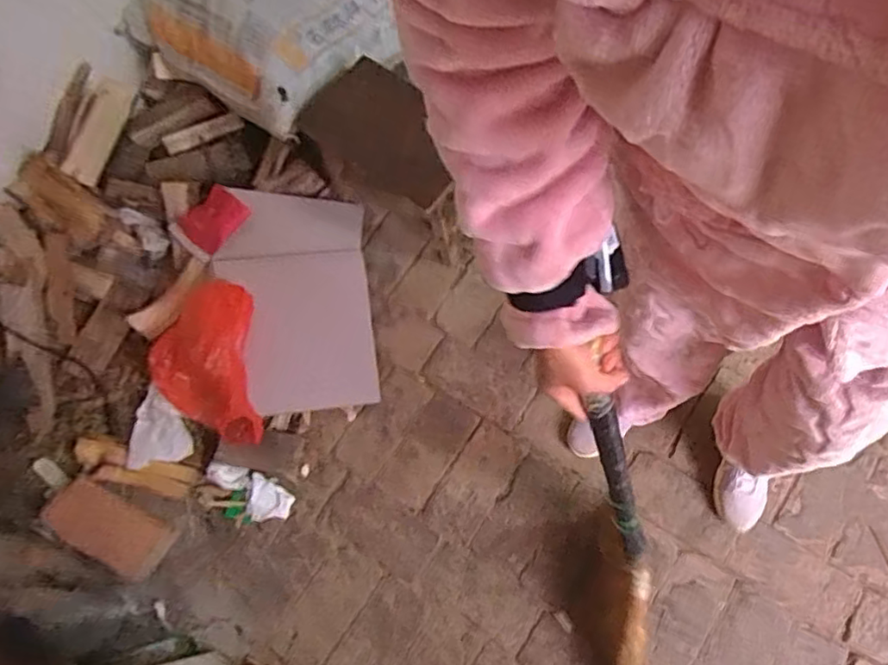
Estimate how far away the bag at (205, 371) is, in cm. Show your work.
Edge pixels: (216, 278), (229, 443)
Real size ≈ 32.5 cm
Apparent size = √((229 - 216)² + (443 - 278)²) = 166 px
Focal length ≈ 600 px
Distance from the camera = focal length × real size / apparent size = 600 × 32.5 / 166 = 117.5 cm
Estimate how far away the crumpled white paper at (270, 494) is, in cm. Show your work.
Edge pixels: (259, 472), (259, 523)
Real size ≈ 10.3 cm
Apparent size = 523 - 472 = 51 px
Distance from the camera = focal length × real size / apparent size = 600 × 10.3 / 51 = 121.2 cm
